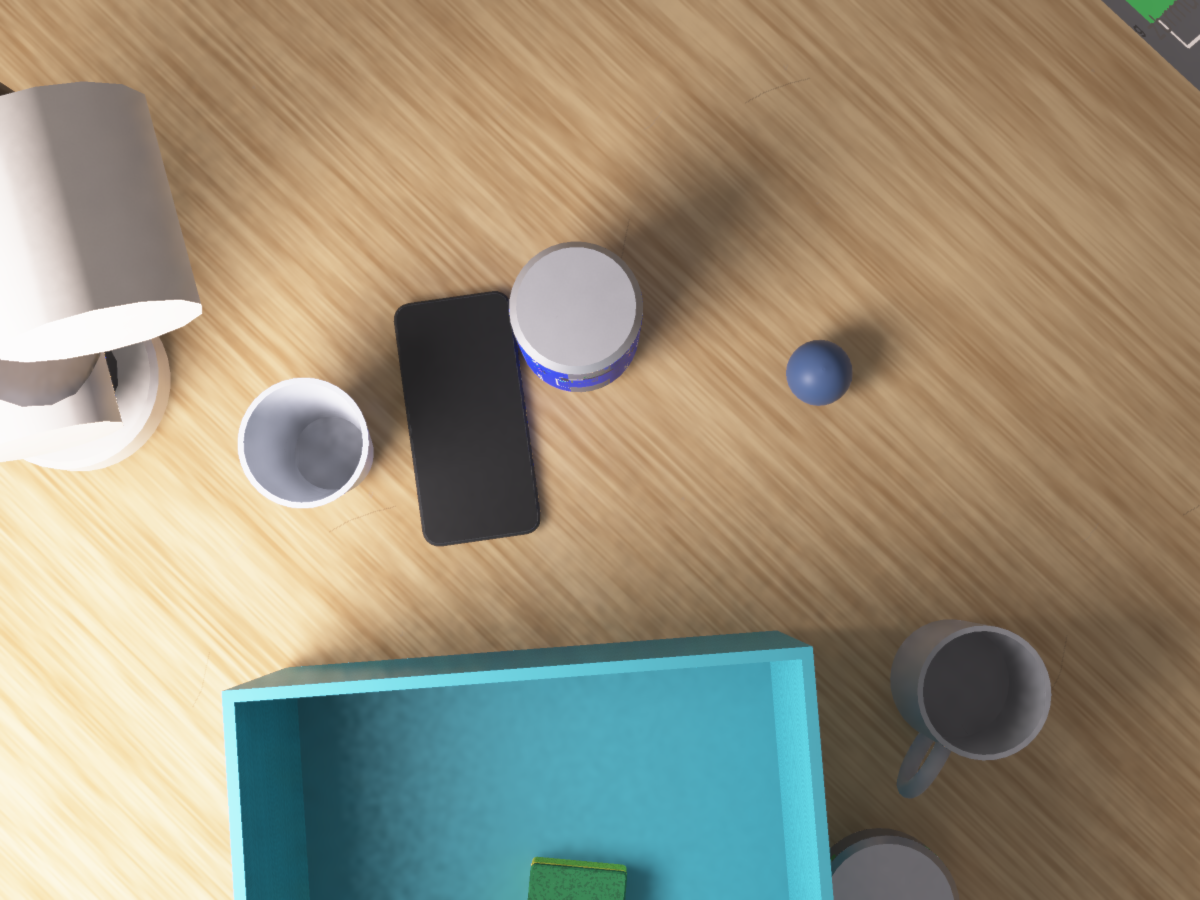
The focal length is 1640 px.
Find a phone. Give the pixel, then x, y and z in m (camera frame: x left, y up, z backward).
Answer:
[467, 419], at (0.081, 0.019, -0.999)

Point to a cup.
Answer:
(304, 443)

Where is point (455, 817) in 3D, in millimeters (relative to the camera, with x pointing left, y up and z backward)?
(87, -222, -990)

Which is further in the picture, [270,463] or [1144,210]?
[1144,210]

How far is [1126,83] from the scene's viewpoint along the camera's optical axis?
1.020 metres

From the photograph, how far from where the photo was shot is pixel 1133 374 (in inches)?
39.70

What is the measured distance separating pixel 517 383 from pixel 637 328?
12.4 cm

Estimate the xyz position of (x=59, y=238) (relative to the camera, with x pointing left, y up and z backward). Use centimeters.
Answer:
(20.8, 8.1, -63.0)

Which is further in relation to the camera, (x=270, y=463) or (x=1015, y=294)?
(x=1015, y=294)

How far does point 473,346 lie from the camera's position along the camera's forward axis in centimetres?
100.2

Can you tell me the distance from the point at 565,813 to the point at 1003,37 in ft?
1.805

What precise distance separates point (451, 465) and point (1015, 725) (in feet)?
1.201

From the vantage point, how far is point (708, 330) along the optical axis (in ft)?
3.316

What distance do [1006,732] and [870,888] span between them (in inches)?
4.75

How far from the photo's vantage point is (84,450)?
0.972 m

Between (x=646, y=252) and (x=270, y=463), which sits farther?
(x=646, y=252)

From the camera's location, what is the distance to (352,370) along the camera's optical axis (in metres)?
1.010

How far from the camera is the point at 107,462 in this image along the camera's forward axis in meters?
0.987

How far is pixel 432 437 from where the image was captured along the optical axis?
0.999 metres
